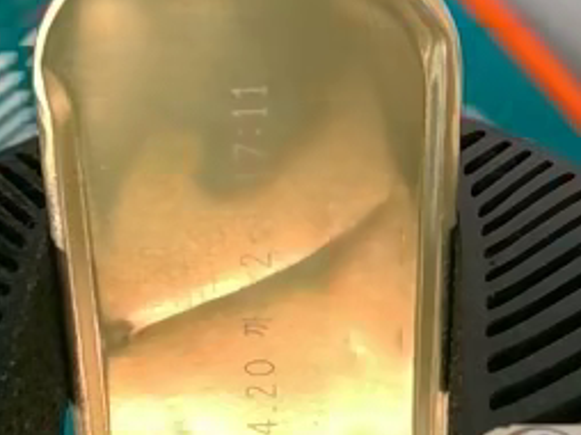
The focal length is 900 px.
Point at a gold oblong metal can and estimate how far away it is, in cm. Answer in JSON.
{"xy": [250, 67], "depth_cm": 10.0}
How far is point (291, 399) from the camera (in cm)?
11.4
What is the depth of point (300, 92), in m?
0.101
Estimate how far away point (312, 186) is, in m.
0.105
